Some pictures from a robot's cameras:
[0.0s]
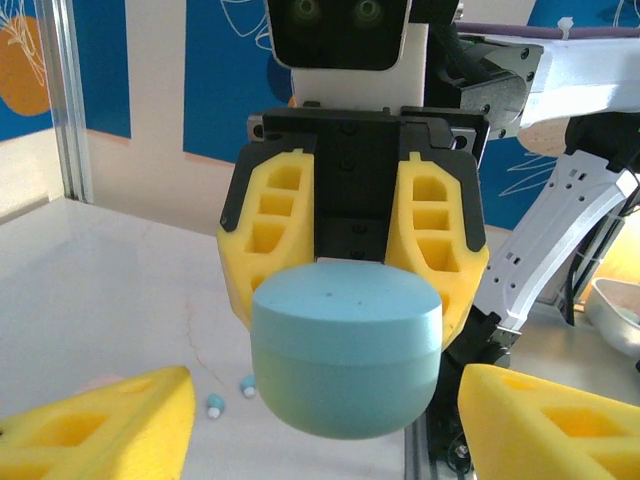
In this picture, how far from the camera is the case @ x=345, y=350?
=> 2.6 inches.
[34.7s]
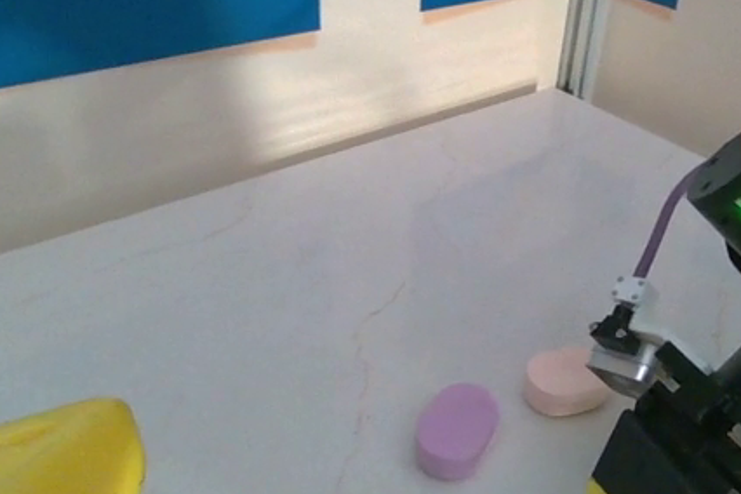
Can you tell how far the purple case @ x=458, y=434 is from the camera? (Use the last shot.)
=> 15.6 inches.
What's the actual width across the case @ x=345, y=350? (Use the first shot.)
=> 1.5 inches.
